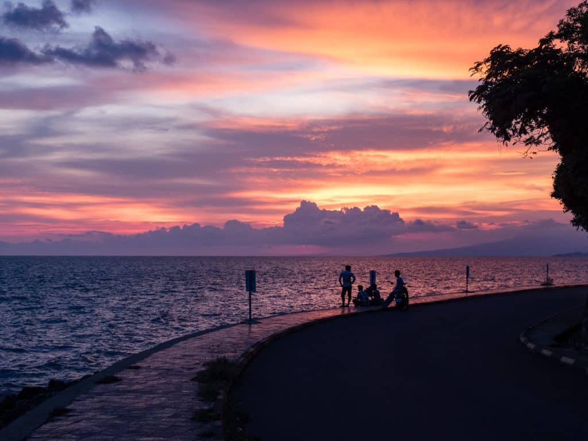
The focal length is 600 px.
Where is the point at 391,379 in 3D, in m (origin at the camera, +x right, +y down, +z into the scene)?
(1.84, 3.00, 11.25)

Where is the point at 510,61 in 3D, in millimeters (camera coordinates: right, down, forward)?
(5750, -4238, 15844)

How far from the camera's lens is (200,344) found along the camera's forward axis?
15797 mm

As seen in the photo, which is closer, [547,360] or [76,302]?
[547,360]

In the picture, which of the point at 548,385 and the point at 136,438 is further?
the point at 548,385

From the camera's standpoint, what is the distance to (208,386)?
9992 mm

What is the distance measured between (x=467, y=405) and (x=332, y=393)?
223 centimetres

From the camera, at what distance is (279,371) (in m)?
12.3

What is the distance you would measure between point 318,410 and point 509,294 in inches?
1211

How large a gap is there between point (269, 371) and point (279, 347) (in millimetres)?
3290

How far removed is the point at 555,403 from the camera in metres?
9.48

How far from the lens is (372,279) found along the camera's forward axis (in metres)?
28.8

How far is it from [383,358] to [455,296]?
21487mm

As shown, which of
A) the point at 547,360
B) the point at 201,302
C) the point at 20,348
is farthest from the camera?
the point at 201,302

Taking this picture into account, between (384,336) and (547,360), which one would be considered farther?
(384,336)

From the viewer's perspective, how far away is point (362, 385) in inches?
423

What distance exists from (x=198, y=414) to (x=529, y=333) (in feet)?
41.1

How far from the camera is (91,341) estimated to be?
31609mm

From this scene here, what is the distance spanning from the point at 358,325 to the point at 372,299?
758 cm

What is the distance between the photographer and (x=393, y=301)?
115ft

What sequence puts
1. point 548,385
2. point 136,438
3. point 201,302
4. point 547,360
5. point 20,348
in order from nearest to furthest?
point 136,438, point 548,385, point 547,360, point 20,348, point 201,302

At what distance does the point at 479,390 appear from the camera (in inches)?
412

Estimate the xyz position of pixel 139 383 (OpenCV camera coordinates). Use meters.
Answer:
(-2.77, 2.93, 10.72)
